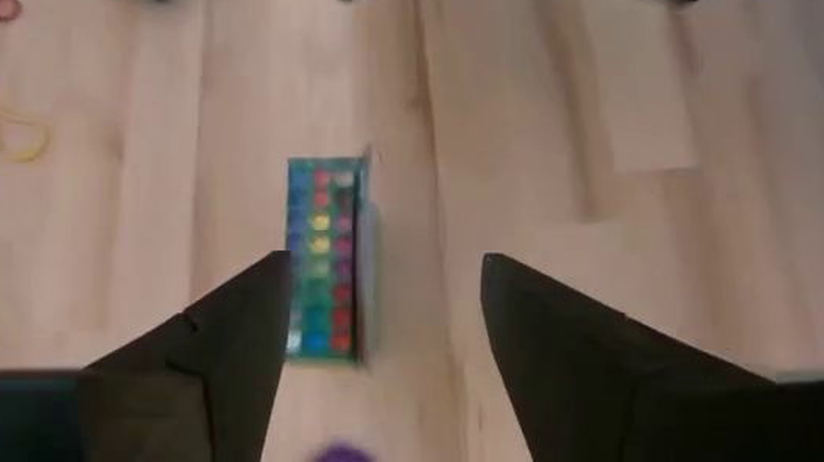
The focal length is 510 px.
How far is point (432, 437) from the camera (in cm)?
24.0
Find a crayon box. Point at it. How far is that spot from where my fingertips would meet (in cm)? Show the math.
Where the fingertips would meet: at (396, 272), depth ≈ 10.9 cm
Crayon box: at (326, 259), depth ≈ 17.0 cm
Forward = object depth - fingertip depth = 17.0 - 10.9 = 6.1 cm
Right of the fingertips ≈ -1.8 cm
Down from the fingertips ≈ 0.6 cm
Total distance = sqrt(forward^2 + right^2 + down^2) = sqrt(6.1^2 + (-1.8)^2 + 0.6^2) = 6.4 cm
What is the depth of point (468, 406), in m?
0.242
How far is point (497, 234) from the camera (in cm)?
26.4
